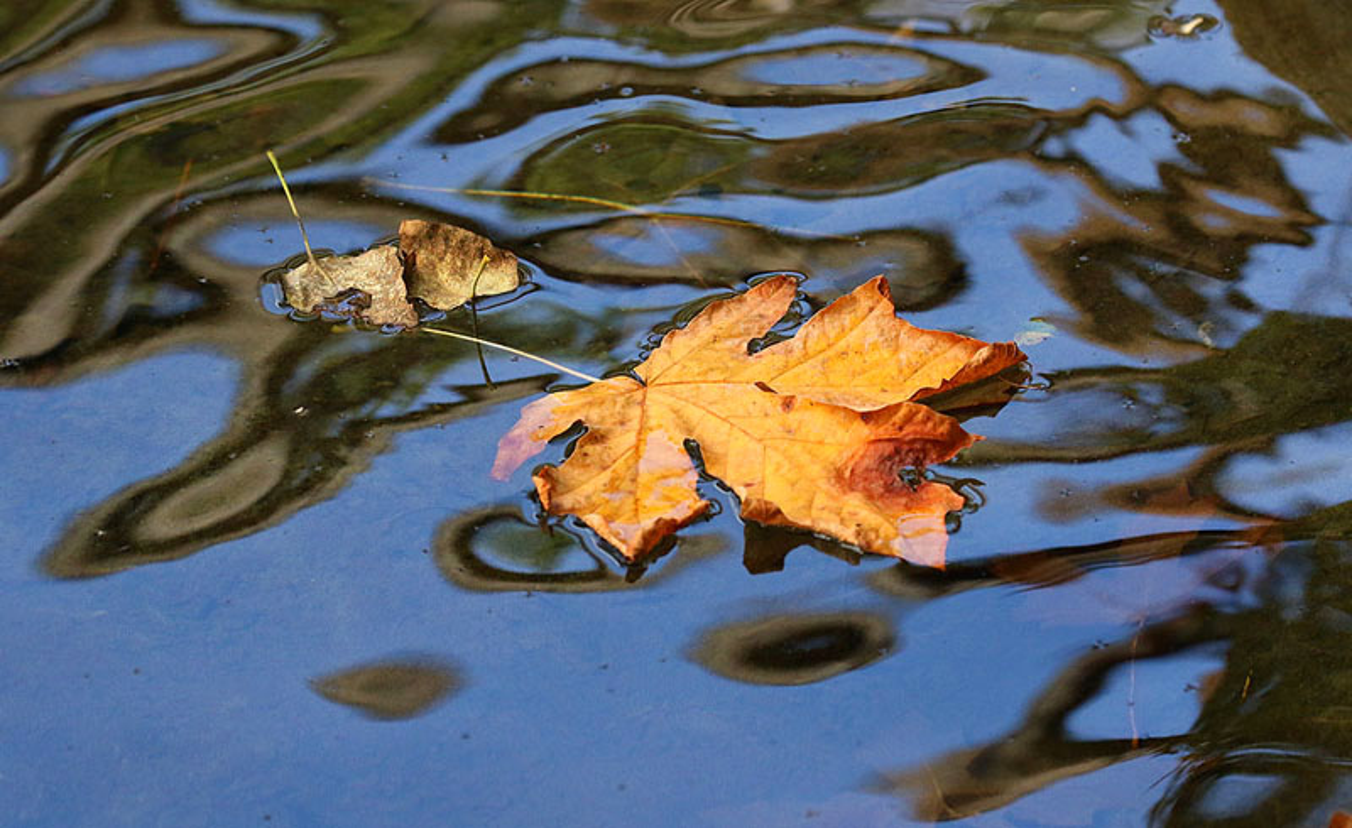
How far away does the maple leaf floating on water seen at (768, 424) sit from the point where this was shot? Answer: Roughly 558 mm from the viewpoint.
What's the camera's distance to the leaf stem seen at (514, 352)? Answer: About 618 mm from the camera.
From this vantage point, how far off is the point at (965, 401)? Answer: It's 591 mm away.
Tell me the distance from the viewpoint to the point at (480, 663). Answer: It's roughly 532 mm from the lens.
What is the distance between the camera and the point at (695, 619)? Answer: I'd estimate 538 mm.
